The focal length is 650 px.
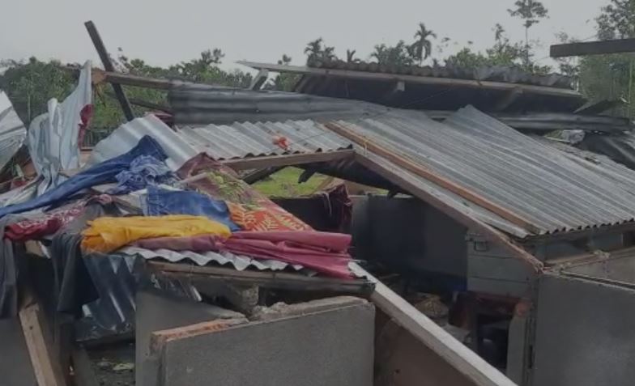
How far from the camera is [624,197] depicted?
7102 millimetres

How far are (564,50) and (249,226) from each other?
550 centimetres

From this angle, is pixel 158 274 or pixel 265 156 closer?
pixel 158 274

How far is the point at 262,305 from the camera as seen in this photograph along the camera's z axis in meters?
3.77

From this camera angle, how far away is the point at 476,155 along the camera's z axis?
703 centimetres

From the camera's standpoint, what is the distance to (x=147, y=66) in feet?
110

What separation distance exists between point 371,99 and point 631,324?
4.25 metres

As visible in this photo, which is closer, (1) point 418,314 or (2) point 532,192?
(1) point 418,314

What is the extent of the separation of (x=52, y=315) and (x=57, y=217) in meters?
1.31

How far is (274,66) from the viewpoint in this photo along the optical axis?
749cm

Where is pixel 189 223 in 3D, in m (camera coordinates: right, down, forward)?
(-0.73, 0.17, 3.67)

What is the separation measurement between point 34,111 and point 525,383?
33.0 m

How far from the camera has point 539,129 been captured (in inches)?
376

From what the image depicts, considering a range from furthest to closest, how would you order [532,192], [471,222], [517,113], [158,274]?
[517,113] > [532,192] > [471,222] > [158,274]

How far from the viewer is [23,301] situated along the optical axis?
5051 mm

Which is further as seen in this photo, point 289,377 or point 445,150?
point 445,150

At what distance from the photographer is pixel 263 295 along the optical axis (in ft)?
12.7

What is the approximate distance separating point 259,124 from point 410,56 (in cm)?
4452

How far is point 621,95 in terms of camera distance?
961 inches

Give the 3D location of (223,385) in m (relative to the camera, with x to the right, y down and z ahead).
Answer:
(-0.48, 0.98, 3.30)

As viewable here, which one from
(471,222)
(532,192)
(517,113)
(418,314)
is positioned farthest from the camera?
(517,113)

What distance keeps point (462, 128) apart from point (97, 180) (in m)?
4.81

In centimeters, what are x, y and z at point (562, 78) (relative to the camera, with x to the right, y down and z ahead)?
(361, -170, 957)
